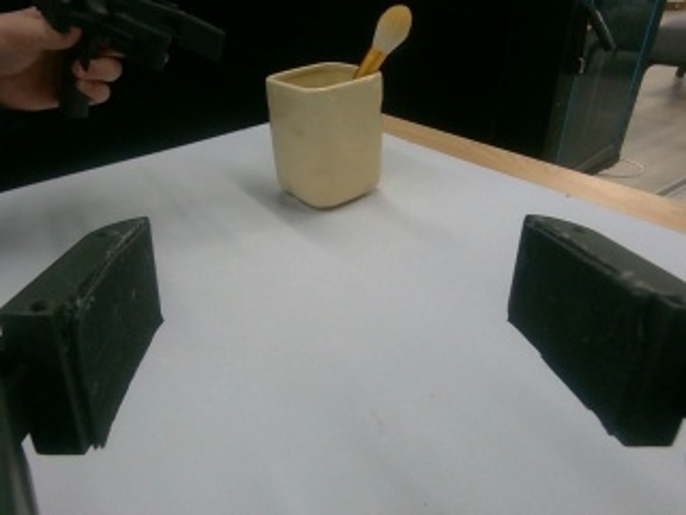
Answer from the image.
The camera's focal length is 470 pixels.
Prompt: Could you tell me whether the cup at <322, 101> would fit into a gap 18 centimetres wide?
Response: yes

